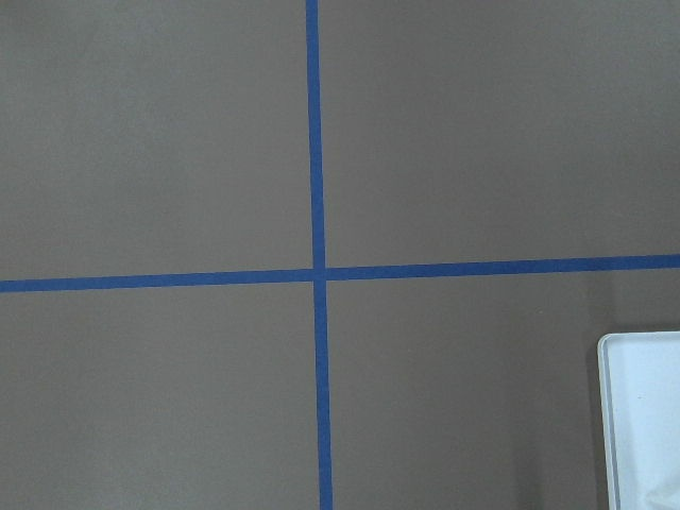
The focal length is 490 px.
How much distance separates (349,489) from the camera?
0.377 metres

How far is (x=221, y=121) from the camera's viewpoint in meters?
0.410

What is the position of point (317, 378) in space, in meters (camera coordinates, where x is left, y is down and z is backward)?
(0.018, 0.094, -0.386)

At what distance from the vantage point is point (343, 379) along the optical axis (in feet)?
1.259

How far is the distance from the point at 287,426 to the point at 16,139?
0.339m

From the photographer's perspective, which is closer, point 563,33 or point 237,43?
point 563,33

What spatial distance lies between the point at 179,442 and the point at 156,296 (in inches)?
4.63

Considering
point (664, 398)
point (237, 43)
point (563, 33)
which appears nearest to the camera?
point (664, 398)

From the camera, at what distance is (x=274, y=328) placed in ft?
1.288

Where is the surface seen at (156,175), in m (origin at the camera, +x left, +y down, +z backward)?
(0.153, -0.068, -0.413)

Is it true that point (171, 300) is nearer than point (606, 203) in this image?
No

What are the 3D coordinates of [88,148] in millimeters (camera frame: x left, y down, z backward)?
(215, -94, -421)

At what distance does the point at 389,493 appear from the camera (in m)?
0.373

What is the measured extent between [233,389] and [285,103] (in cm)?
23.5

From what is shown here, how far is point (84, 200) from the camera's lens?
418mm

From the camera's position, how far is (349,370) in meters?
0.384

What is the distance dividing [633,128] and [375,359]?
26.5 centimetres

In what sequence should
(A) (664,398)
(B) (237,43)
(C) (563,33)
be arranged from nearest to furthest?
(A) (664,398), (C) (563,33), (B) (237,43)

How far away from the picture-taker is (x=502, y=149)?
15.14 inches

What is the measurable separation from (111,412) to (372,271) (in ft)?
0.792

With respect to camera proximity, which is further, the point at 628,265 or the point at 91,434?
the point at 91,434

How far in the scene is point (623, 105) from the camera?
0.377m

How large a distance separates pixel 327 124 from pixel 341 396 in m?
0.217
